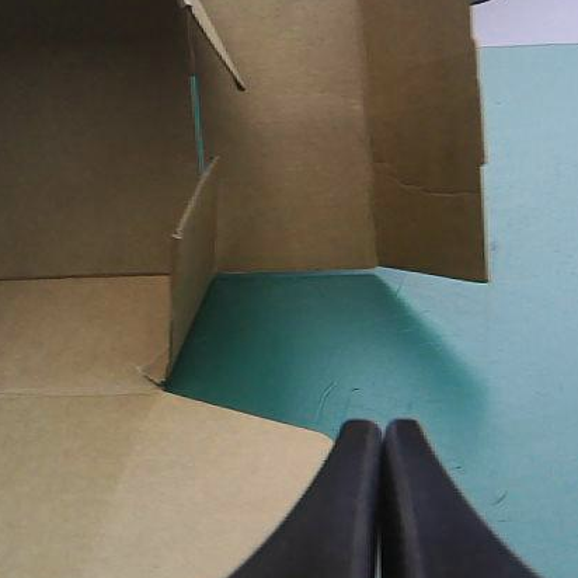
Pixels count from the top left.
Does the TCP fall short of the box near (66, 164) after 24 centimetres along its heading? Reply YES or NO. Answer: YES
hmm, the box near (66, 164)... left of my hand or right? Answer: left
